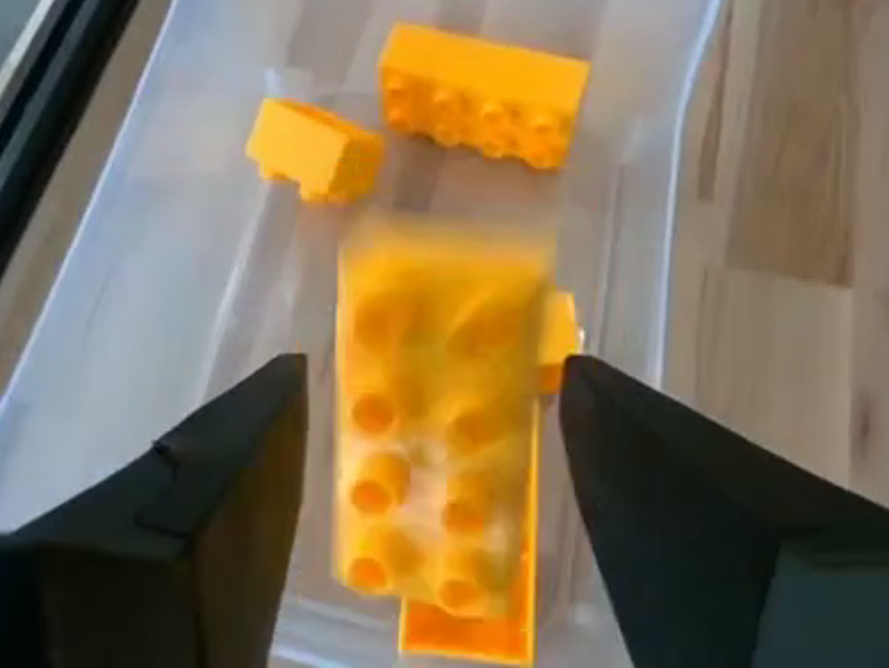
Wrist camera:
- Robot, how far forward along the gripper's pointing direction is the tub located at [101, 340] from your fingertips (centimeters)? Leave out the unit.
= 12.4
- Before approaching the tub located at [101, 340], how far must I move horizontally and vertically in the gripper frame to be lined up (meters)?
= left 0.102 / down 0.051
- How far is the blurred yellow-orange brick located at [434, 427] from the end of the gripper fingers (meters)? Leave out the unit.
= 0.010
